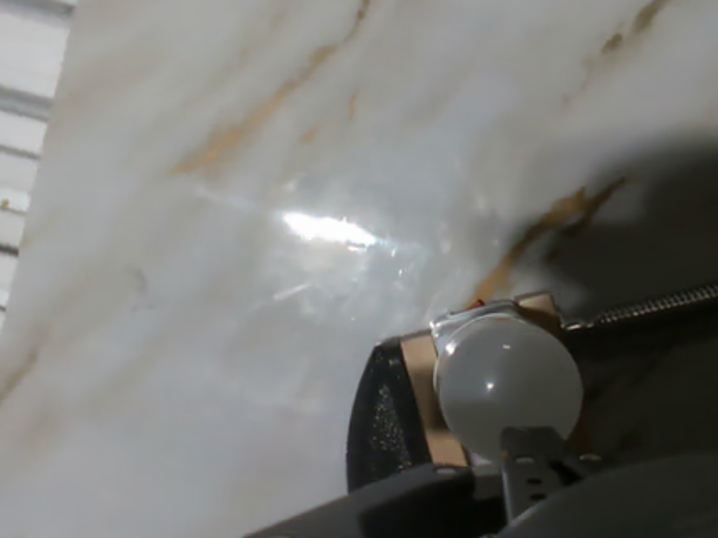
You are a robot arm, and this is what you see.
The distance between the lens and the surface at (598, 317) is 35.0 centimeters.
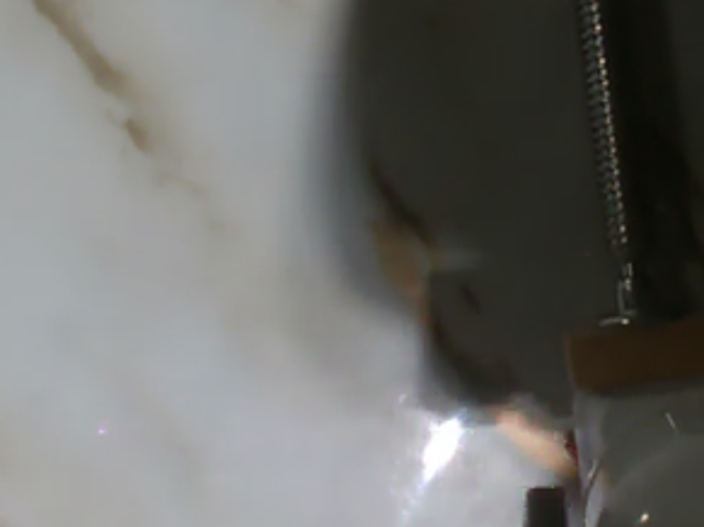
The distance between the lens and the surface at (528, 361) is 30.5 centimeters.
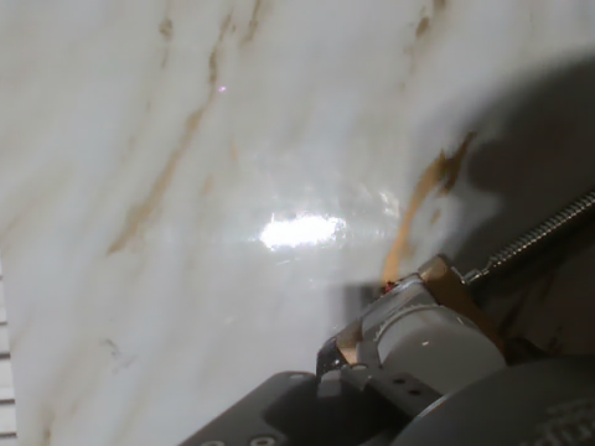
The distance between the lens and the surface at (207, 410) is 32.1 centimeters.
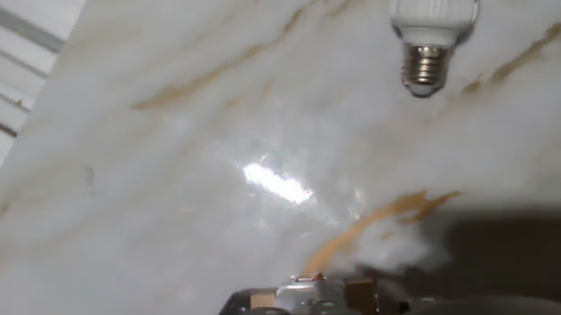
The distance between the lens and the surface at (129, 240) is 34.4 centimeters.
